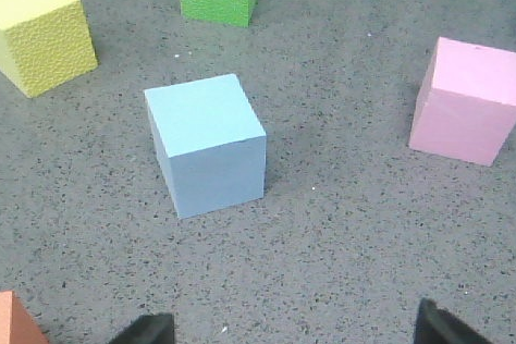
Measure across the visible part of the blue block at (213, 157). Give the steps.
True size ≈ 8.3 cm
Edge pixels: (197, 80), (224, 207)
Apparent size = √((224 − 197)² + (207 − 80)²) = 130 px
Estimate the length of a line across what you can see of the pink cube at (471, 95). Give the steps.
True size ≈ 8.2 cm
Edge pixels: (457, 159), (483, 46)
Apparent size = √((483 − 457)² + (159 − 46)²) = 116 px
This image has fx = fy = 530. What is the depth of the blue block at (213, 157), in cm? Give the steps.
Depth = focal length × true size / apparent size = 530 × 8.3 / 130 = 33.8 cm
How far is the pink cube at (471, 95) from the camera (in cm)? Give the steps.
Depth = focal length × true size / apparent size = 530 × 8.2 / 116 = 37.5 cm
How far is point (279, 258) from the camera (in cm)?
34.0
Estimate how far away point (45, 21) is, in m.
0.376
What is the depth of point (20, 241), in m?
0.332
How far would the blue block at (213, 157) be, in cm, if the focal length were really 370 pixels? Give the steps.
Depth = focal length × true size / apparent size = 370 × 8.3 / 130 = 23.6 cm
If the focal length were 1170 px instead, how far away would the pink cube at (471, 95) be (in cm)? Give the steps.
Depth = focal length × true size / apparent size = 1170 × 8.2 / 116 = 82.7 cm
